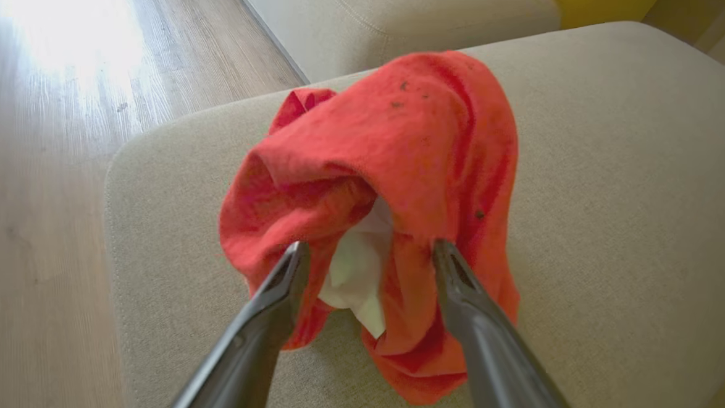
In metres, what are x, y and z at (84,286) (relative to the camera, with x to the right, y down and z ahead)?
(-0.533, 0.158, 0.583)

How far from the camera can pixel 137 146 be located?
1.102ft

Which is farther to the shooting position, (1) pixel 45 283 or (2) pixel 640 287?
(1) pixel 45 283

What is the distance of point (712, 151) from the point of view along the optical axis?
38.6 centimetres

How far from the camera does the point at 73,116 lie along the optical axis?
0.825m

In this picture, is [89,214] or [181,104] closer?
[89,214]

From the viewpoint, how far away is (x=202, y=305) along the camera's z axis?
240 mm

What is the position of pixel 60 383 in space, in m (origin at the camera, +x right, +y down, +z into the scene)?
(-0.499, 0.297, 0.493)

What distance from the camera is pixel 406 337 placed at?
0.455 ft

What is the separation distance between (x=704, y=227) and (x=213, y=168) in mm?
520

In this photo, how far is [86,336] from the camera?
53.6 cm

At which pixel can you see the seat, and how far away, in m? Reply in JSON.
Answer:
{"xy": [620, 193], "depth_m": 0.321}

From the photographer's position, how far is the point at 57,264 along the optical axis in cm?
60.0

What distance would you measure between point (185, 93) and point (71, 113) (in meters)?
0.301

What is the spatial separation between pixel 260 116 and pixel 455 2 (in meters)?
0.485

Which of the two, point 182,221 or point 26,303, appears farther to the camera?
point 26,303

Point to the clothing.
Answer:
(405, 138)

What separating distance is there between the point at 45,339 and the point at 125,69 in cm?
80.9

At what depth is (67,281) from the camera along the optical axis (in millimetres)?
585
